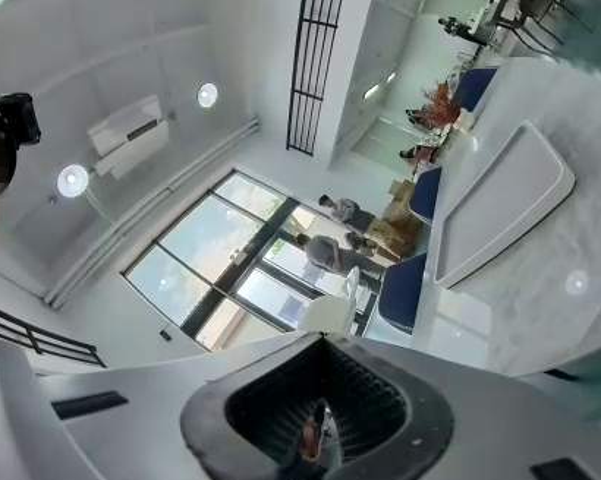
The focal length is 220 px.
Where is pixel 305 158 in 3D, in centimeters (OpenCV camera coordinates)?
(10.6, -197.6, 517.8)

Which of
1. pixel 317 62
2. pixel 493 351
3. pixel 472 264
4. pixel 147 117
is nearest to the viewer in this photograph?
pixel 493 351

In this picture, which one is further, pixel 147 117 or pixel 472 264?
pixel 147 117

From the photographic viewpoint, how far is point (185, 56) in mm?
3333

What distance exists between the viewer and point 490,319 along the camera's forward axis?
27.4 cm

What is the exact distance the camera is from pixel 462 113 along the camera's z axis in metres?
0.719

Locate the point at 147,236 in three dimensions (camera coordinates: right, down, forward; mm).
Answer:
(-2911, -39, 3840)

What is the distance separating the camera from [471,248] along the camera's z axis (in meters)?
0.415

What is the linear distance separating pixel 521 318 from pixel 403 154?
258.08 inches

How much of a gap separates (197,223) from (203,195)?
2.318ft

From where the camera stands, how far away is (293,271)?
13.447 ft

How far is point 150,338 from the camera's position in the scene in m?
3.024

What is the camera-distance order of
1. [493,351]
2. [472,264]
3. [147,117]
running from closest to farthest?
[493,351] → [472,264] → [147,117]

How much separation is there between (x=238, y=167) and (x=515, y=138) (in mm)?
5177

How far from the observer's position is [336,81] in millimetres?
3571

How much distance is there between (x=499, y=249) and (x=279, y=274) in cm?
385.1

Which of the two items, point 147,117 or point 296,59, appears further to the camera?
point 296,59

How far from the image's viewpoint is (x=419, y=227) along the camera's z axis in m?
3.559

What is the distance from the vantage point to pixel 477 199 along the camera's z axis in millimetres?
465

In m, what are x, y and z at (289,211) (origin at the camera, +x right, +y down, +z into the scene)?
(-0.237, -0.604, 4.672)

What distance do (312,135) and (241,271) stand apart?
338.6cm

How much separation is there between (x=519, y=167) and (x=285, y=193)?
4641 millimetres

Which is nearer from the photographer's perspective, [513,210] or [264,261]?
[513,210]
